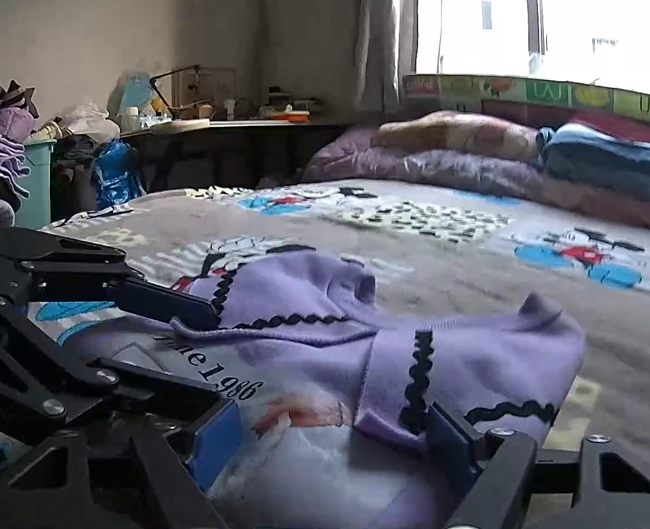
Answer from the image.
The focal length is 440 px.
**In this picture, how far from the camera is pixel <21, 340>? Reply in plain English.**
Seen from the camera, pixel <21, 340> lies at a depth of 13.9 centimetres.

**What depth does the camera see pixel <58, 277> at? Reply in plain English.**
The z-distance from the camera to pixel <58, 277> is 19.5 centimetres.

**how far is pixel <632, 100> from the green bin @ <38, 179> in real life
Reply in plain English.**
The direct distance between the green bin @ <38, 179> and pixel <632, 100> works out to 193.6 centimetres.

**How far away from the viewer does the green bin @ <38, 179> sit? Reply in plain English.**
From the viewpoint of this photo, the green bin @ <38, 179> is 112.9 centimetres away.

